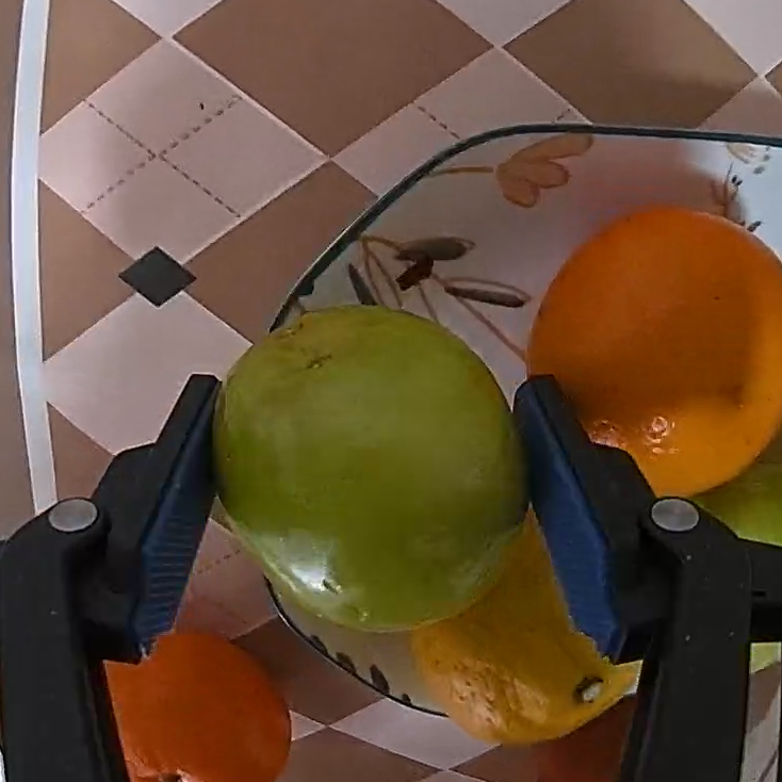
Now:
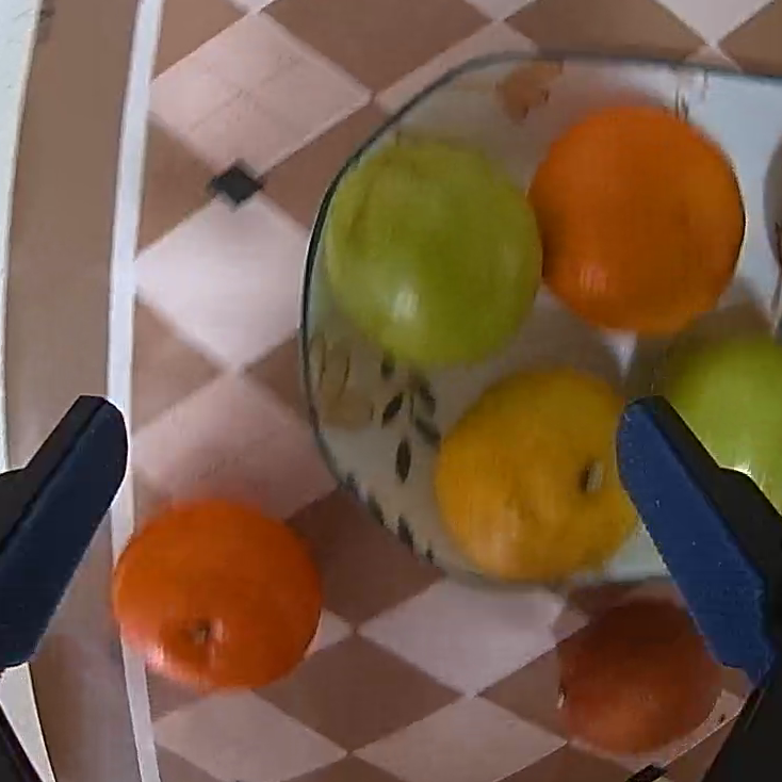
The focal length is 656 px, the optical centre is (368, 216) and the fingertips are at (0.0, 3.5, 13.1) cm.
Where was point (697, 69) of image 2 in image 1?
[758, 142]
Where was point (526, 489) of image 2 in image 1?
[513, 697]
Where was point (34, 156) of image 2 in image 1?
out of view
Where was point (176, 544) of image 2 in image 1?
[133, 697]
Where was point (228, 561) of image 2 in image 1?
[189, 712]
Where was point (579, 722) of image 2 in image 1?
out of view
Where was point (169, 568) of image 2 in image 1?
[131, 721]
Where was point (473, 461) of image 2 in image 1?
[453, 660]
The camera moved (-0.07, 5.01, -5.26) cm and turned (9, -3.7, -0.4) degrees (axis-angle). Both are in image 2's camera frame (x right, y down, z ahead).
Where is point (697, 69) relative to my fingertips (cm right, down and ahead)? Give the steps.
Match in image 1: (758, 142)
Lens distortion: large, but it mostly cancels out here
Without the rotation = (758, 142) rotated by (-9, 3.7, 0.4) degrees = (816, 247)
Shift in y = 247 - 69 = 178 px
Pixels from centre = 247 - 216 = 31 px
Depth = (focal length × move down - pixels from centre × move ahead) / shift = (656 × 5.01 - 31 × (-5.26)) / 178 = (3286.56 - (-163.06)) / 178 = 3449.62 / 178 = 19.4 cm
Right of the camera ≈ 10.9 cm
Down from the camera ≈ -4.9 cm
From the fingertips = (right, down, depth) - fingertips = (10.9, -4.9, 19.4) - (0.0, 3.5, 13.1) = (10.9, -8.4, 6.3) cm
Between the fingers? no
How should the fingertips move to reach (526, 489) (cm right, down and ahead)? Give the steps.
Match in image 1: (513, 697)
Lens distortion: too large to triangulate
Estimated depth ≈ 13.9 cm
Right of the camera ≈ 3.7 cm
Down from the camera ≈ 6.3 cm
From the fingertips = (right, down, depth) - fingertips = (3.7, 6.3, 13.9) - (0.0, 3.5, 13.1) = (3.7, 2.8, 0.8) cm
Between the fingers? no
